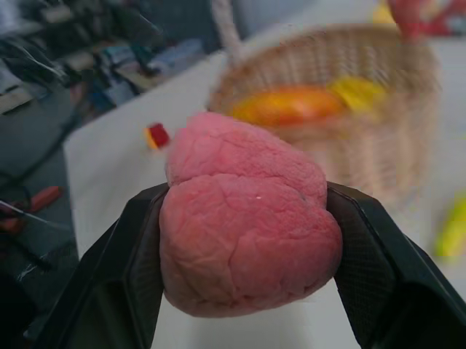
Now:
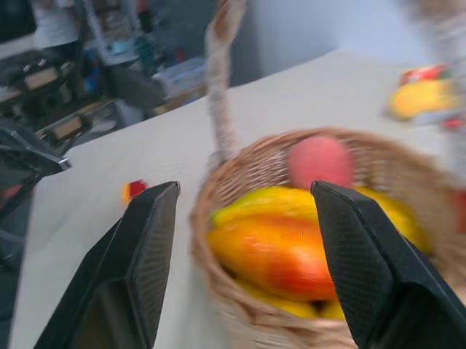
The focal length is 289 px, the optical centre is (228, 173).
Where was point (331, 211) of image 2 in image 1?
on the gripper
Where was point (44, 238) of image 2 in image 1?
[83, 181]
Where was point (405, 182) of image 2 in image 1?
[387, 64]
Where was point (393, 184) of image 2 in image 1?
[378, 70]
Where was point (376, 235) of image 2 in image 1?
on the gripper
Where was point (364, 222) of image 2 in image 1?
on the gripper
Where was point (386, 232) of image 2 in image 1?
on the gripper
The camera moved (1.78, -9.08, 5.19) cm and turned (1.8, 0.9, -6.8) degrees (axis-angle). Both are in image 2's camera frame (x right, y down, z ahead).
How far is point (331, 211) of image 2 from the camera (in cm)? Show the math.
Match in image 1: it moves with the camera, so can't triangulate
Estimated depth ~ 8.8 cm
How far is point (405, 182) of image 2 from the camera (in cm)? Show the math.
Match in image 1: (387, 64)
Lens distortion: small
With the camera's turn undone = (387, 64) rotated by (-1.8, -0.9, 6.8) degrees = (391, 94)
Shift in y = 94 - 182 = -88 px
Pixels from centre = 94 - 173 = -79 px
Depth = (focal length * move down - pixels from centre * move ahead) / shift = (289 * (-9.08) - (-79) * 5.19) / (-88) = (-2624.12 - (-410.01)) / (-88) = -2214.11 / (-88) = 25.2 cm
